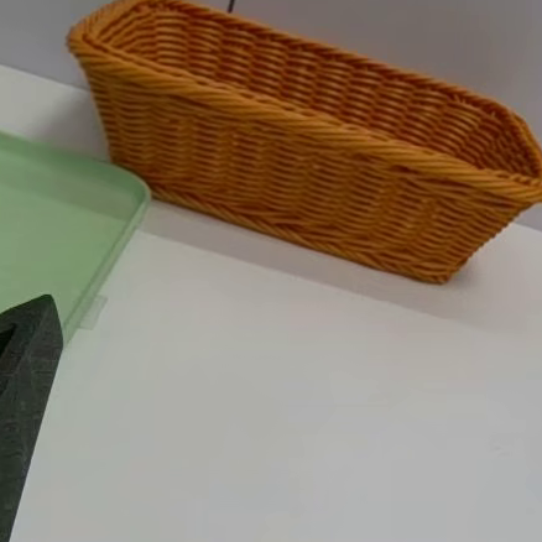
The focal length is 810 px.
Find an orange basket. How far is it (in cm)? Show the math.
Location: (340, 154)
Edges: (84, 71), (520, 211)
Size in the image = √((520 - 84)² + (211 - 71)²) = 458 px
Real size ≈ 25.4 cm
Distance from the camera = focal length · real size / size in the image = 810 · 25.4 / 458 = 44.9 cm
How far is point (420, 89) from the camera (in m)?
0.591
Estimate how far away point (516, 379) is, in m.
0.444
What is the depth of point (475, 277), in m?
0.541
